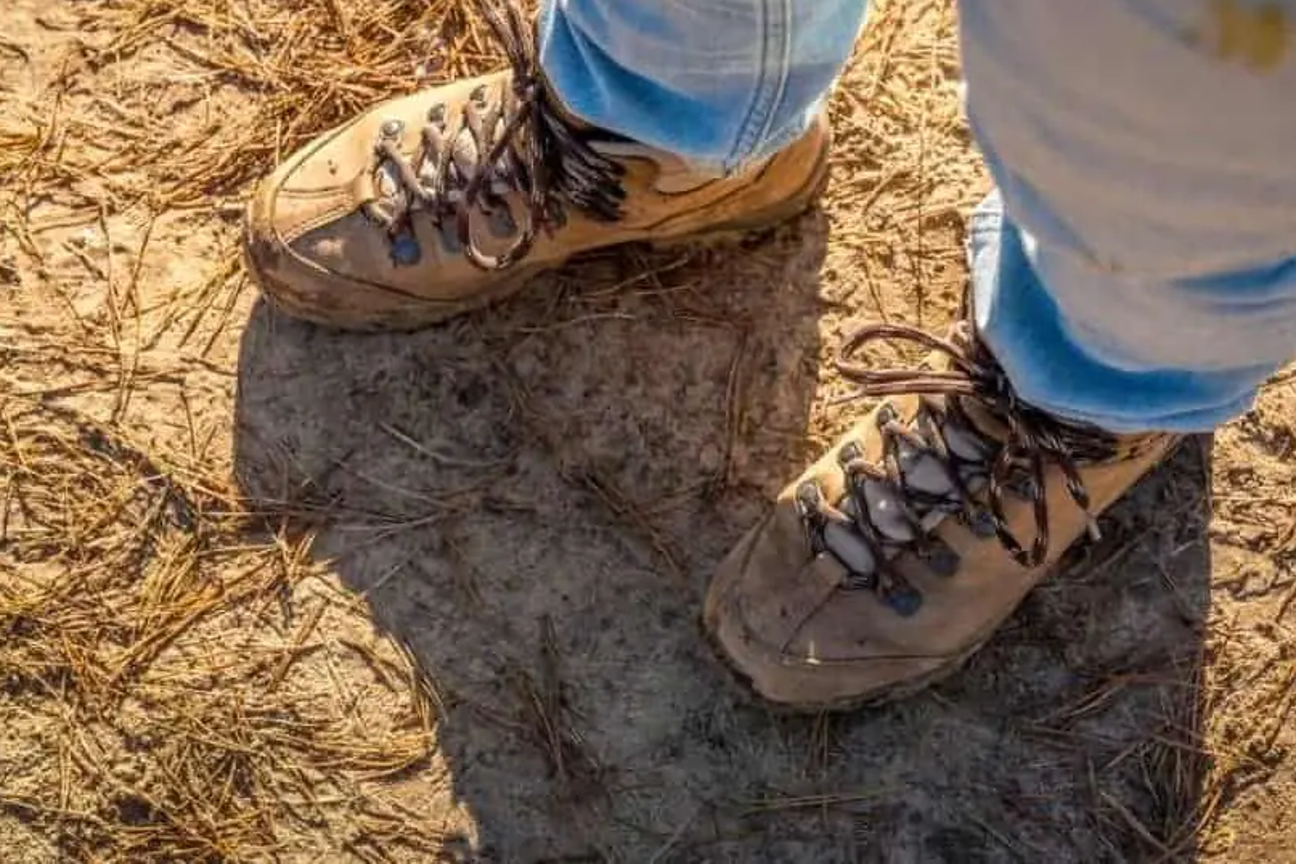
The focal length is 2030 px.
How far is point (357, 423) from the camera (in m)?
1.018
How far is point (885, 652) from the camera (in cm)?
93.9
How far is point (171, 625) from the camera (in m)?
0.990
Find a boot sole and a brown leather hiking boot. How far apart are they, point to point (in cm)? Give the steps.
Boot sole: at (522, 277), depth ~ 101.9 cm
Brown leather hiking boot: at (485, 196), depth ~ 97.1 cm
Difference in the image plane ~ 3.9 cm
Depth difference = 101.9 - 97.1 = 4.8 cm
Straight-line distance = sqrt(difference in the image plane**2 + depth difference**2) = sqrt(3.9**2 + 4.8**2) = 6.2 cm
